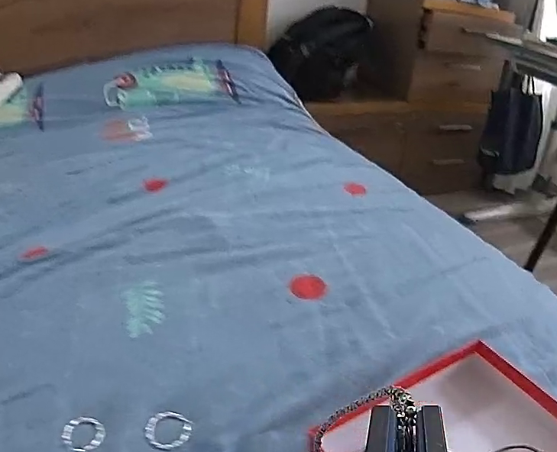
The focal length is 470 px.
- pixel (186, 276) depth: 0.59 m
- farther object (pixel (502, 9) | pixel (274, 383)): pixel (502, 9)
- pixel (322, 106) distance from lens: 1.61 m
- camera-to-pixel (514, 175) distance: 1.70 m
- pixel (355, 59) depth: 1.66 m
